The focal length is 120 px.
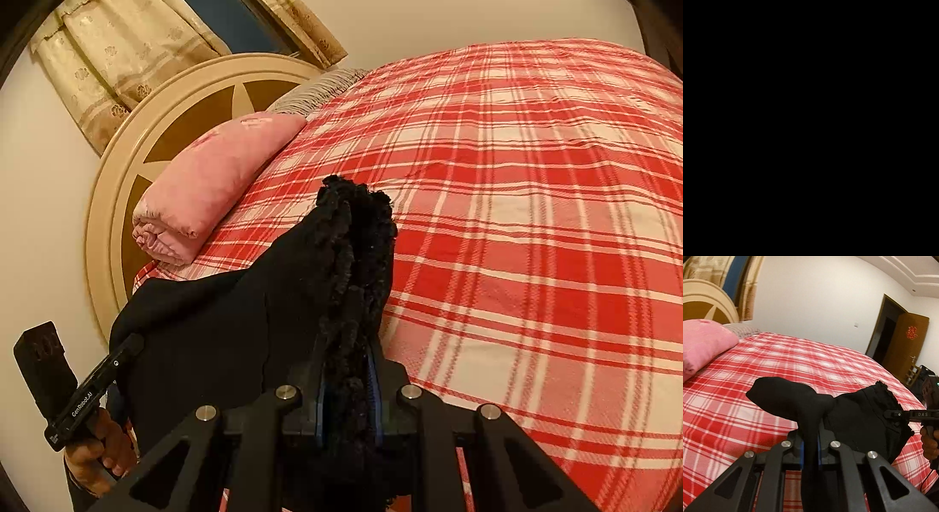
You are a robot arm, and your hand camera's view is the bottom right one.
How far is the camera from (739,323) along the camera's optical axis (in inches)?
37.39

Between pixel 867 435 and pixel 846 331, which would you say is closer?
pixel 867 435

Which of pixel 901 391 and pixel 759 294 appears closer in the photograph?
pixel 901 391

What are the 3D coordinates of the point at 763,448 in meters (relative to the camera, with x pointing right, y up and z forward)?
(-0.095, -0.128, 0.203)

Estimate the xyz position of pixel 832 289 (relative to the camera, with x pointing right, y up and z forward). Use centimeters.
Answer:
(38.6, 176.0, 171.0)

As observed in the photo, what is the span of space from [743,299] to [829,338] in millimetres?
1694

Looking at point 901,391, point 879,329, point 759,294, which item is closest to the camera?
point 901,391

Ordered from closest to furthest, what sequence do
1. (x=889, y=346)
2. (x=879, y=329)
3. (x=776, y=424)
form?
(x=776, y=424), (x=889, y=346), (x=879, y=329)

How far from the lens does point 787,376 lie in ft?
1.611

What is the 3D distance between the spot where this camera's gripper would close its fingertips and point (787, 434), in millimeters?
152

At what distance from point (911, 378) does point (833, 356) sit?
2133mm

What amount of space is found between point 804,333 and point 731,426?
216.3 centimetres

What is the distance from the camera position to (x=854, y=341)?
231.9cm

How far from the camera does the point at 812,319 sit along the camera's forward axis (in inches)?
78.72

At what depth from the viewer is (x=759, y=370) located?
468 mm

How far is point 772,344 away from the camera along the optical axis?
84.4 centimetres

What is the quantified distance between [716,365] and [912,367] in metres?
3.008

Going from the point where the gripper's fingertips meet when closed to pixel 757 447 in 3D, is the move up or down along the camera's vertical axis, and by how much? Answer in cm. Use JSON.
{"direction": "down", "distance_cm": 8.5}

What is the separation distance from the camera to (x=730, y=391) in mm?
309

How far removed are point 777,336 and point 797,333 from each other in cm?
106.3

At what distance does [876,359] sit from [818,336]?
3008mm

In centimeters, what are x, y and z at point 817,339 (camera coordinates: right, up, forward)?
(13.0, 86.1, 221.4)

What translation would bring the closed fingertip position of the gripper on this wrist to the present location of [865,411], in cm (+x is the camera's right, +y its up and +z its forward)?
(10.5, -1.1, 8.2)

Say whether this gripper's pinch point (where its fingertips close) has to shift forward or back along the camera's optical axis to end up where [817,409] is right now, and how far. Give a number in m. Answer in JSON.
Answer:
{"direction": "back", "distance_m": 0.021}

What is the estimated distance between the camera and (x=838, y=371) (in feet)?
2.306

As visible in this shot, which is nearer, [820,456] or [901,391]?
[820,456]

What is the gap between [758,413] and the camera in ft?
0.913
